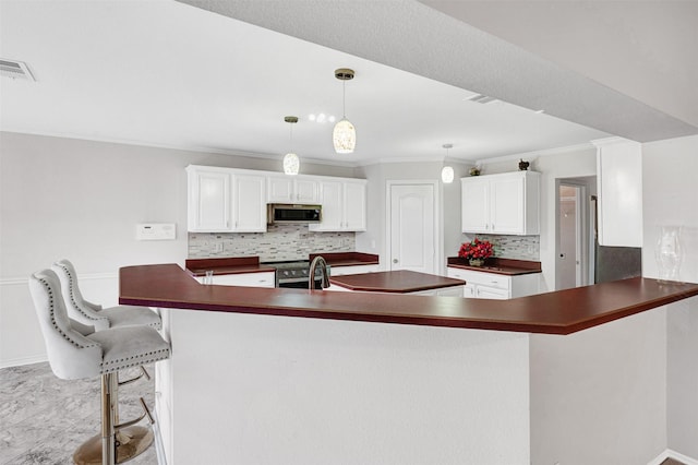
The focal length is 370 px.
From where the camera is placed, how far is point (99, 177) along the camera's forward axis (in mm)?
4191

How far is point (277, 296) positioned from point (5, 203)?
154 inches

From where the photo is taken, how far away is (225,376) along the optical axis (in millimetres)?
1579

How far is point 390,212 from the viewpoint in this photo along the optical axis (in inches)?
216

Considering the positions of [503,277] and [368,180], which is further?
[368,180]

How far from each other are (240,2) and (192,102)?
2.32 metres

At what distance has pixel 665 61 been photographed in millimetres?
1850

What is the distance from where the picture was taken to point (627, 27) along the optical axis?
5.34ft

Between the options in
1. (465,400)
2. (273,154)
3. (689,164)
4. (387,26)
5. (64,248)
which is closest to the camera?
(387,26)

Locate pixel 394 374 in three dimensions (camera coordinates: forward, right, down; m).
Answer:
(1.51, 0.19, 0.58)

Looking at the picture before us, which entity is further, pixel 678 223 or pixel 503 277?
pixel 503 277

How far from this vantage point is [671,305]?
2176 millimetres

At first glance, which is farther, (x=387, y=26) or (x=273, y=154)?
(x=273, y=154)

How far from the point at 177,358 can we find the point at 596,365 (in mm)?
1896

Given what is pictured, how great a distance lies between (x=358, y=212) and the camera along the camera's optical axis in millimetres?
5664

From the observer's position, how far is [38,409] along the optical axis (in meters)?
2.89

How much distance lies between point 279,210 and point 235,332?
3.47 meters

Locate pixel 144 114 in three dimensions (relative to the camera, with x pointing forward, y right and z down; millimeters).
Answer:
(3330, -1847, -1069)

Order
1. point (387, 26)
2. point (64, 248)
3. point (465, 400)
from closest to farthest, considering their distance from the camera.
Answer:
point (387, 26)
point (465, 400)
point (64, 248)

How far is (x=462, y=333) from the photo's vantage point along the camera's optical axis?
57.9 inches

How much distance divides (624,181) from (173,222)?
4717 millimetres

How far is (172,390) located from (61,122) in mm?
3359

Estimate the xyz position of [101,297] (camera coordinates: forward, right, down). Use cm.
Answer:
(420, -281, 74)
